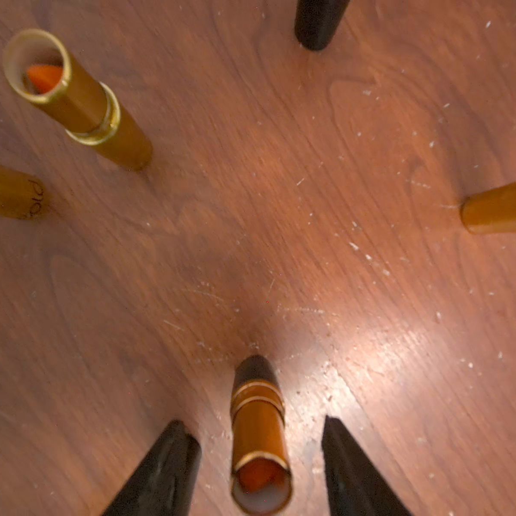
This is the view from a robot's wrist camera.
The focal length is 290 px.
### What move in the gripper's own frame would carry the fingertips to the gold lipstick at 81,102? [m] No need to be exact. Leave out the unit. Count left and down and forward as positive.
[0.05, -0.09, 0.03]

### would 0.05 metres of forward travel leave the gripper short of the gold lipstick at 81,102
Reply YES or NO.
NO.

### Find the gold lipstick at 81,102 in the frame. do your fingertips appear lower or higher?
Lower.

